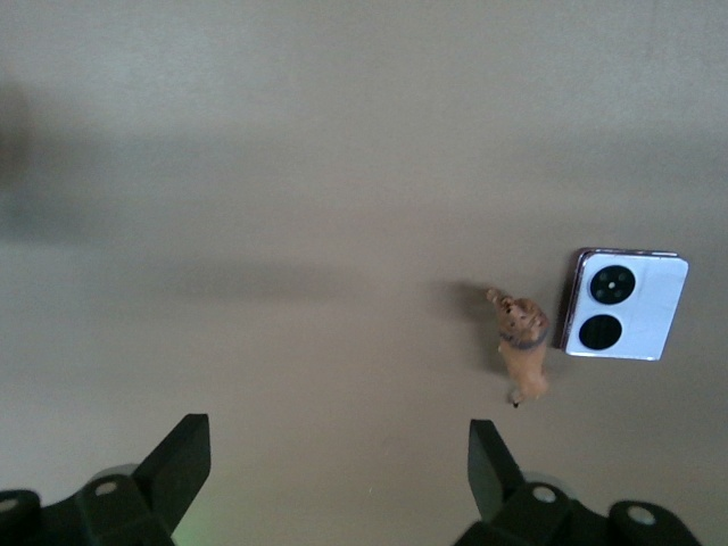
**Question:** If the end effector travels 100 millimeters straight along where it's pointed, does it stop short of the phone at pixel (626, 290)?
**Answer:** yes

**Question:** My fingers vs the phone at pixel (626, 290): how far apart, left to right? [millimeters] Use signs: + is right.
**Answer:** +202

